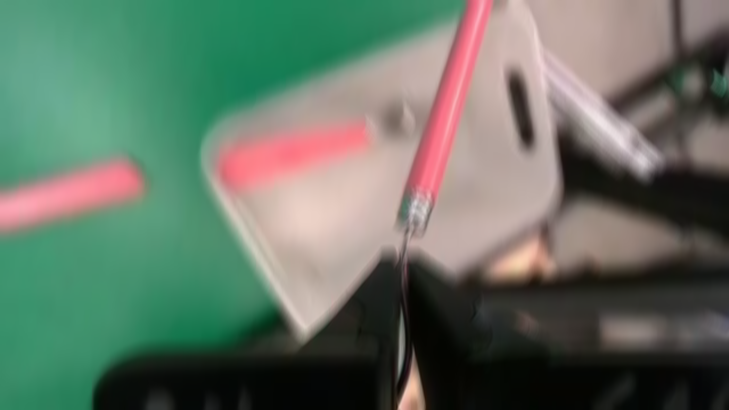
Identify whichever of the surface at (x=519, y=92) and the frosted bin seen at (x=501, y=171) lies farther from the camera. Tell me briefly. The frosted bin seen at (x=501, y=171) lies farther out.
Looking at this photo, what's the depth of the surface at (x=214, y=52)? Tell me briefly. Roughly 22.5 cm from the viewpoint.
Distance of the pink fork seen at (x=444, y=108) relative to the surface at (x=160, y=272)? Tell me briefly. Around 22.5 cm.
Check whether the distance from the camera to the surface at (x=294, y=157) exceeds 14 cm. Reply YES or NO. YES.
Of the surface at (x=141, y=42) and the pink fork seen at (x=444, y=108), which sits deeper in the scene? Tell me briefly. The surface at (x=141, y=42) sits farther back.
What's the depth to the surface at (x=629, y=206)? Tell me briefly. I'd estimate 23.0 cm.
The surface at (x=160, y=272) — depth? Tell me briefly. About 24.4 cm.
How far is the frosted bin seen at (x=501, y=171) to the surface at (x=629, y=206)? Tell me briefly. I get 8.5 cm.
